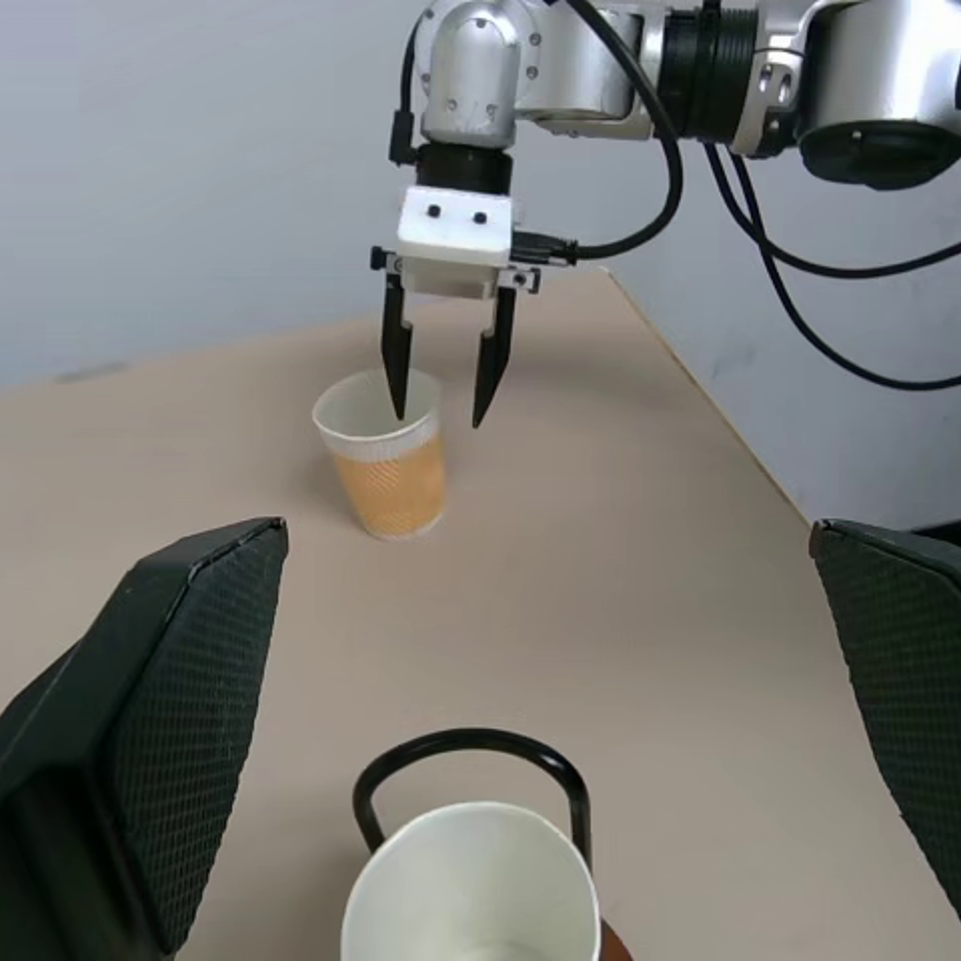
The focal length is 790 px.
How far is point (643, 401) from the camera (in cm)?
53.0
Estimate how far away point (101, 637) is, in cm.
6.8
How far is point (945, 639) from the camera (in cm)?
7.4
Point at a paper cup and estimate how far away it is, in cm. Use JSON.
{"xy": [389, 459], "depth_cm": 41.9}
